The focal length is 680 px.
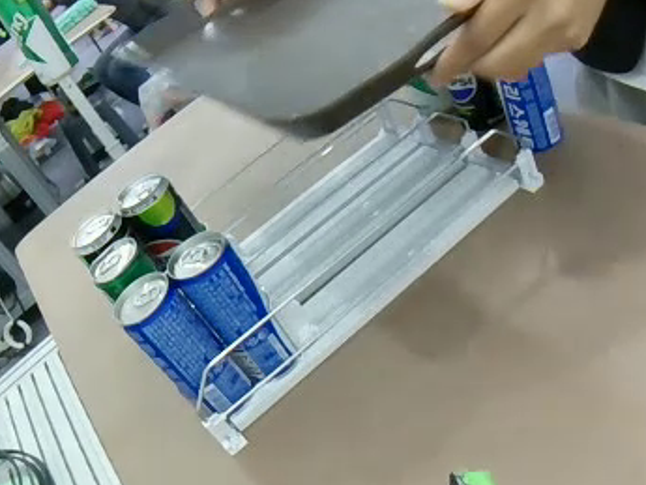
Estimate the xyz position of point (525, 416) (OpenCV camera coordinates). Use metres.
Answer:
(0.142, 0.118, 0.450)

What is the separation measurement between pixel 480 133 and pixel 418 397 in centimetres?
32.8

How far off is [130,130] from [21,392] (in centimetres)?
260.0

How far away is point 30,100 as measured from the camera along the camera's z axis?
3.960m

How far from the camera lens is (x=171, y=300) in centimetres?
49.2

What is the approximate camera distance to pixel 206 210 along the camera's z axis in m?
0.848

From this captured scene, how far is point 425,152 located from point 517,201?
142 mm

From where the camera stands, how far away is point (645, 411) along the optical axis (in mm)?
412

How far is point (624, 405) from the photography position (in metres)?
0.421

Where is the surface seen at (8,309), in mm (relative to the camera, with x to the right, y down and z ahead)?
(-1330, 262, 2667)

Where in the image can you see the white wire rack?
[382, 212]

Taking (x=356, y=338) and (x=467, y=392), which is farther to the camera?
(x=356, y=338)

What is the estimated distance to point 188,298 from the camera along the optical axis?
0.504 meters

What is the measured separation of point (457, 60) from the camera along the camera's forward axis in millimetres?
399

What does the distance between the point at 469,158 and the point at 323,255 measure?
17.9 centimetres

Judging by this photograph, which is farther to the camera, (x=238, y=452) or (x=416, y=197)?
(x=416, y=197)

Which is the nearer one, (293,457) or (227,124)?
(293,457)

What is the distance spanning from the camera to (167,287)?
496 millimetres
